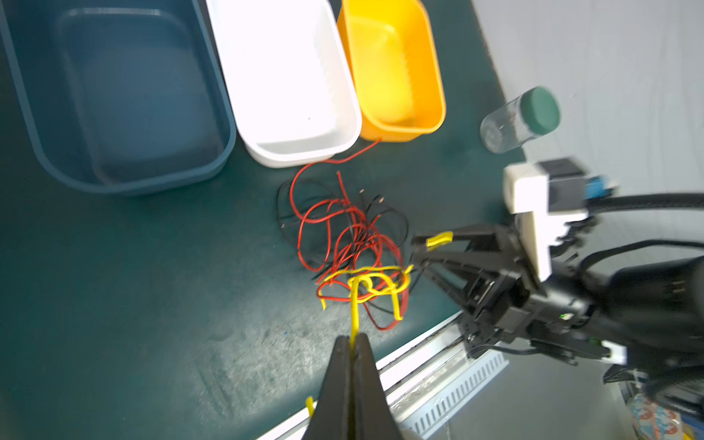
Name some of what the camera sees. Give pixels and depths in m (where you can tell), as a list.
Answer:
- tabletop (153, 267): 0.284 m
- yellow cable (354, 312)

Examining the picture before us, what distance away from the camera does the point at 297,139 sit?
37.5 cm

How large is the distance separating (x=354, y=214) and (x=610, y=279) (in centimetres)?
28.4

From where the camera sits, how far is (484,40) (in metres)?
0.600

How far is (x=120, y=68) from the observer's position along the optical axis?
301 millimetres

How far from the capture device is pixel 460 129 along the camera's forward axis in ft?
1.689

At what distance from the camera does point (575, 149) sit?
1.782 feet

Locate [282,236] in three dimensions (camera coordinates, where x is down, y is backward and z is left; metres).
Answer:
(0.032, -0.344, 0.090)

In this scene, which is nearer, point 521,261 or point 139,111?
point 521,261

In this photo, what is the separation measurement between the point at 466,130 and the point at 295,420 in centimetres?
55.8

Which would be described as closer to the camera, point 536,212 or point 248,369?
point 536,212

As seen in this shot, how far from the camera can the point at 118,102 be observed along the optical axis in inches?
11.58

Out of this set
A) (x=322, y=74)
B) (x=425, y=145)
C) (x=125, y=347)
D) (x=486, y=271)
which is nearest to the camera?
(x=486, y=271)

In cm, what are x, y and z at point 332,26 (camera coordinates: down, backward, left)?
(-25.0, -35.6, 2.1)

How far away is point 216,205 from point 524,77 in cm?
71.3

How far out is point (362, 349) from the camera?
0.083 meters

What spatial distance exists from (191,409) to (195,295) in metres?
0.115

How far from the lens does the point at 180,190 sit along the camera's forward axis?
0.308 m
